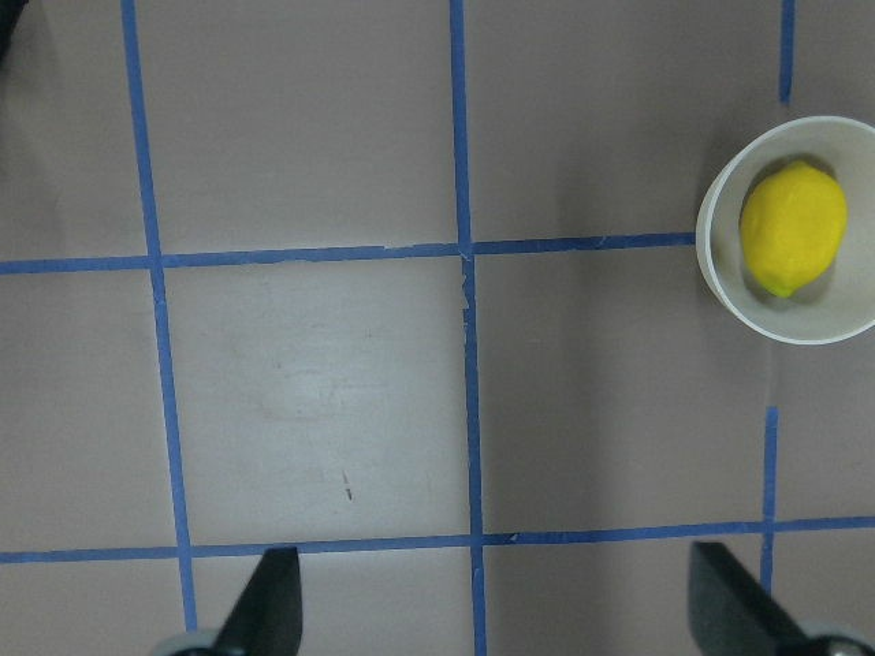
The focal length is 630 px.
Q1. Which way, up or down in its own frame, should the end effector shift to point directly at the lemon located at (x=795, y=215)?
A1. up

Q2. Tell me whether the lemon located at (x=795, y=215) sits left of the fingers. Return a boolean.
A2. false

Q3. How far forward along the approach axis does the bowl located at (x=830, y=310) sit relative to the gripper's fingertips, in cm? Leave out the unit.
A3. 31.3

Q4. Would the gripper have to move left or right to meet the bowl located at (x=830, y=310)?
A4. right

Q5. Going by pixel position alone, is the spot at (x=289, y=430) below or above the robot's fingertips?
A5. above

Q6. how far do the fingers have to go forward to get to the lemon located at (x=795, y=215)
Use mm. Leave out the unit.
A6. 285

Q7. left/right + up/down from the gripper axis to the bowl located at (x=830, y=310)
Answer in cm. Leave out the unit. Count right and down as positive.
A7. (27.1, -3.7)

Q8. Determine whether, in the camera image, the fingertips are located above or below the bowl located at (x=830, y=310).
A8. below

